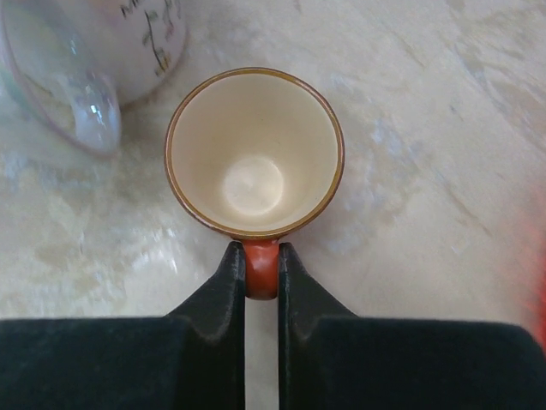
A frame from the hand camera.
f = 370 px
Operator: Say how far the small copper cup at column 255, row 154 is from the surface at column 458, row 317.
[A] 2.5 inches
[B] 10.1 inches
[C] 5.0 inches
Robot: [C]
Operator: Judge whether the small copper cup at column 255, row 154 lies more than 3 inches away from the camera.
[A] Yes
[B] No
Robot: [A]
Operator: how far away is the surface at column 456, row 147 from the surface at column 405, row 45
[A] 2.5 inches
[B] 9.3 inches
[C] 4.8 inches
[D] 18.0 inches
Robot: [A]
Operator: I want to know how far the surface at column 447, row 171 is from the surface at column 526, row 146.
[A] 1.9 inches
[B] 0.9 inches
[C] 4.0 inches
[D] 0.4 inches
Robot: [A]
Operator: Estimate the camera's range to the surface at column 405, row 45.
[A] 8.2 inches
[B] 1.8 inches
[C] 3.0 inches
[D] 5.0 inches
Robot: [A]
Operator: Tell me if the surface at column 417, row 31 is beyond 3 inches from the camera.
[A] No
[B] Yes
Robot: [B]
